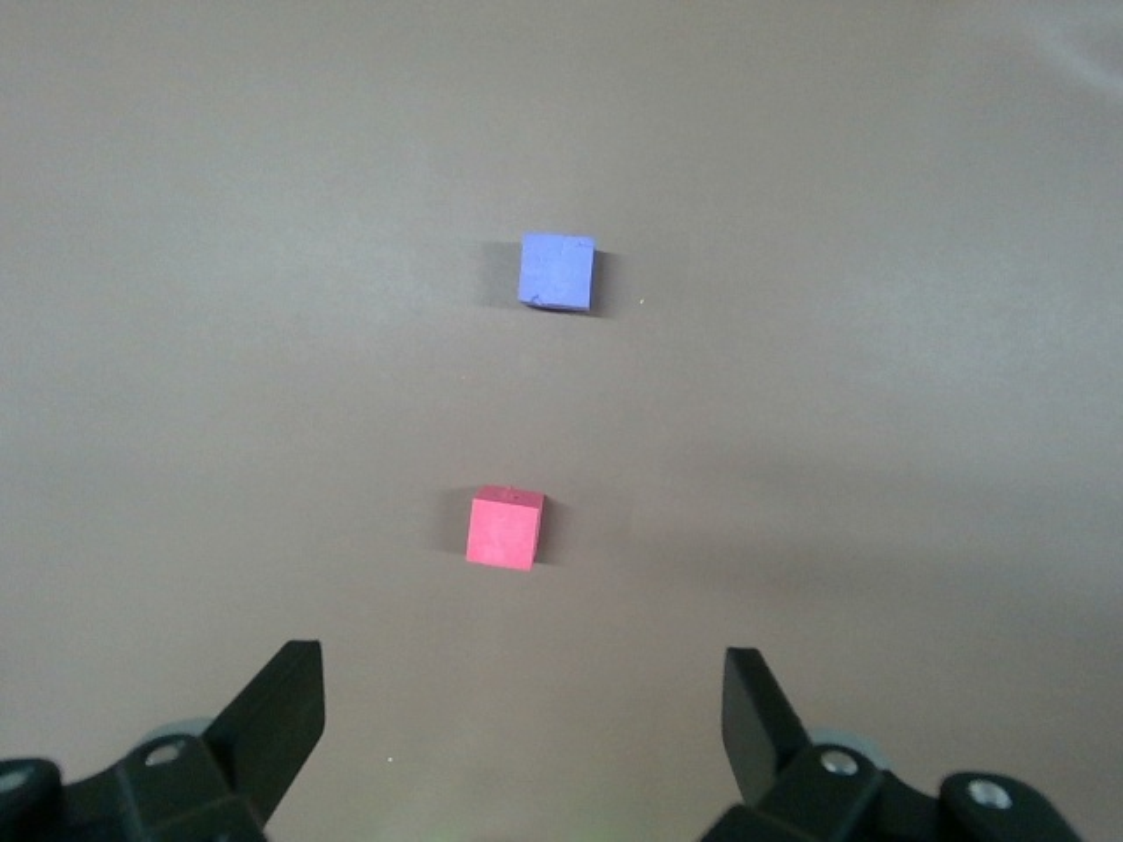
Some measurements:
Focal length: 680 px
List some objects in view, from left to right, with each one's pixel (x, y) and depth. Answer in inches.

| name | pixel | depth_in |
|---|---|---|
| pink cube | [504, 521] | 24.1 |
| blue cube | [557, 269] | 22.9 |

